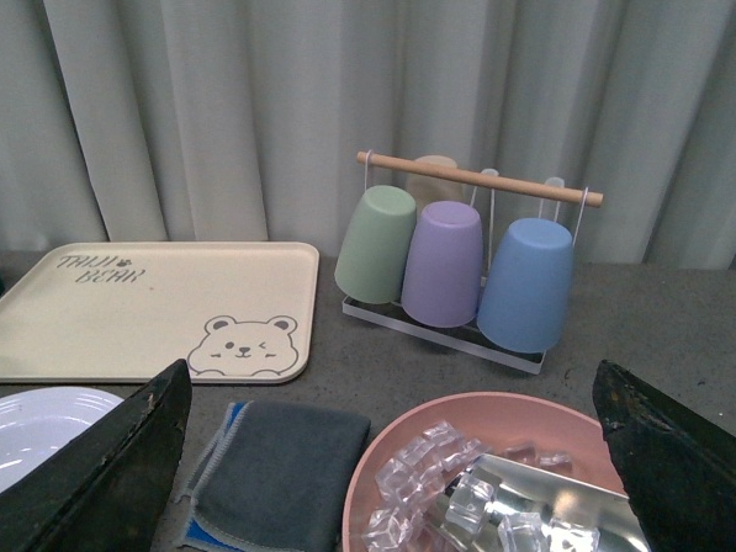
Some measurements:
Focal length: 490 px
In the image, going from the plate at [0, 440] to the dish rack at [466, 339], is the direction up or down?
up
With the dish rack at [466, 339] as the goal, is the required motion of the plate at [0, 440] to the left or to the right in the image?
right
Along the gripper's pointing axis, does a displacement of 80 millimetres bring the fingertips beyond the plane level with the plate at [0, 440]? (yes/no)
No
